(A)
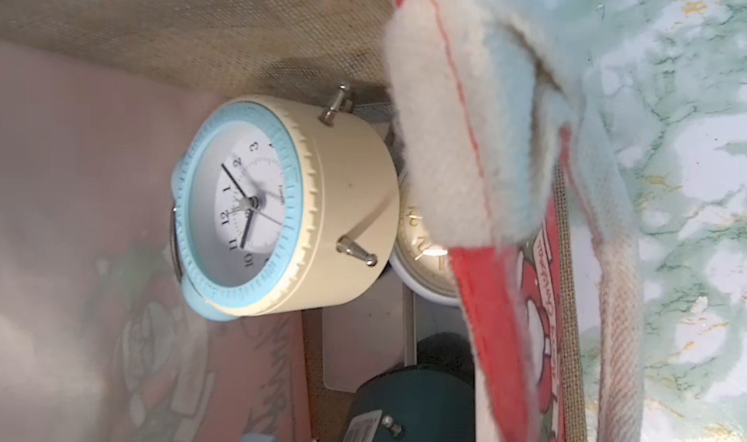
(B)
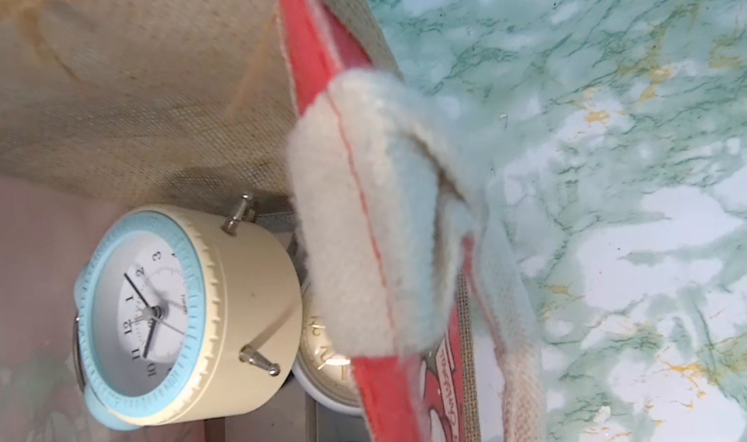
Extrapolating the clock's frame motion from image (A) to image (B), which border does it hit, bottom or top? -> bottom
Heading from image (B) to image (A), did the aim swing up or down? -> down
